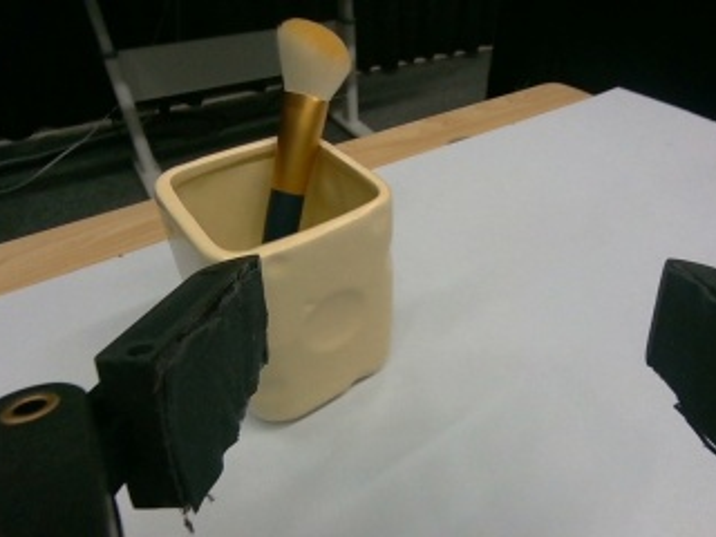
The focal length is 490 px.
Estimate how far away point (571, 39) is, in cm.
132.2
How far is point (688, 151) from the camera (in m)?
0.500
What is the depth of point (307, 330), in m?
0.205
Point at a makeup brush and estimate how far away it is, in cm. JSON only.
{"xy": [314, 50], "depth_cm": 21.2}
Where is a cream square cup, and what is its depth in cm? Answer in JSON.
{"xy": [325, 265], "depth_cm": 19.1}
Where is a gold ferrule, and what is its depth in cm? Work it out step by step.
Position in the image: (303, 108)
Edges: (288, 190), (307, 96)
Size in the image = sqrt((307 - 288)**2 + (190 - 96)**2) = 96 px
Physical size ~ 4.4 cm
Distance from the camera = focal length * physical size / size in the image = 490 * 4.4 / 96 = 22.5 cm
